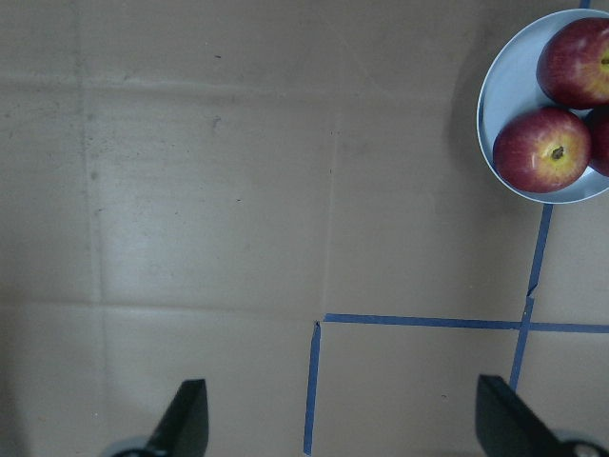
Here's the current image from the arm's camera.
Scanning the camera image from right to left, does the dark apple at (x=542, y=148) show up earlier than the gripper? Yes
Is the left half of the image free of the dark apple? Yes
